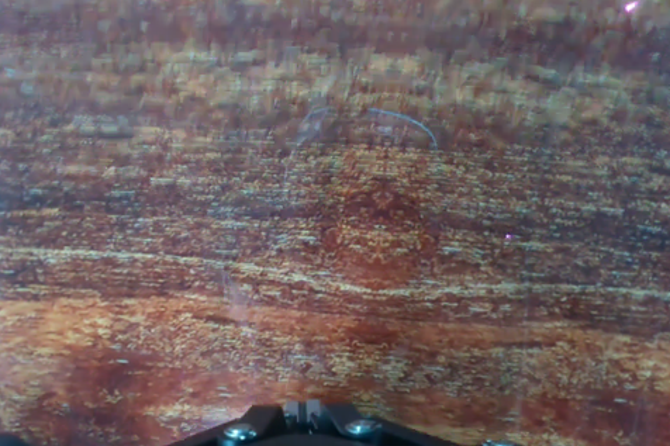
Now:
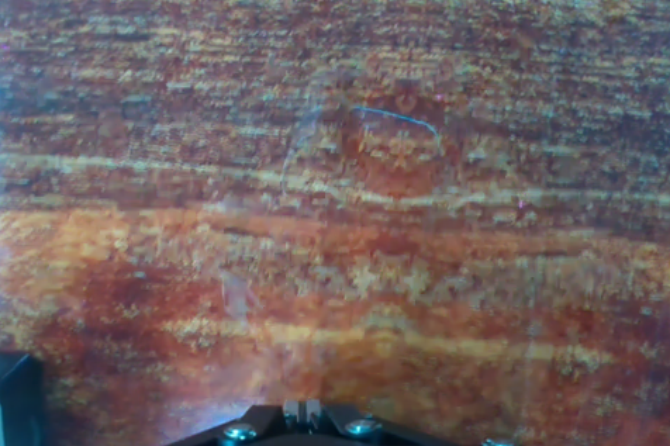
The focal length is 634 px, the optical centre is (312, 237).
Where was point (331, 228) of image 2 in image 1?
[310, 317]
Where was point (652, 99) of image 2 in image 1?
[624, 196]
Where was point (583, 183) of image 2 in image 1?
[557, 276]
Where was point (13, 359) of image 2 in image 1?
[0, 441]
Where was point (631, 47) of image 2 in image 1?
[603, 146]
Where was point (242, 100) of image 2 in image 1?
[223, 194]
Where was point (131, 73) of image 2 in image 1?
[115, 169]
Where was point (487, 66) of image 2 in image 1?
[461, 165]
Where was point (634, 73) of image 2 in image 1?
[606, 172]
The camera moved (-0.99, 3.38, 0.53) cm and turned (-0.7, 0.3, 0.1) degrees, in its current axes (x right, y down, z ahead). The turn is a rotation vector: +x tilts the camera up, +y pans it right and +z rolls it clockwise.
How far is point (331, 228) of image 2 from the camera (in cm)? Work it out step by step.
Same point in image 1: (310, 317)
Lens distortion: small
Without the rotation = (310, 317) rotated by (0.7, -0.3, -0.1) degrees = (307, 309)
Shift in y = 309 − 228 = 81 px
Pixels from centre = 309 − 237 = 72 px
Depth = (focal length × move down − pixels from centre × move ahead) ÷ shift = (634 × 3.38 − 72 × 0.53) ÷ 81 = (2142.92 − 38.16) ÷ 81 = 2104.76 ÷ 81 = 26.0 cm
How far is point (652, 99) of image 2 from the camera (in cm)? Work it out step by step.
Same point in image 1: (624, 196)
Lens distortion: small
Without the rotation = (624, 196) rotated by (0.7, -0.3, -0.1) degrees = (620, 188)
Shift in y = 188 − 99 = 89 px
Pixels from centre = 188 − 237 = -49 px
Depth = (focal length × move down − pixels from centre × move ahead) ÷ shift = (634 × 3.38 − (-49) × 0.53) ÷ 89 = (2142.92 − (-25.97)) ÷ 89 = 2168.89 ÷ 89 = 24.4 cm
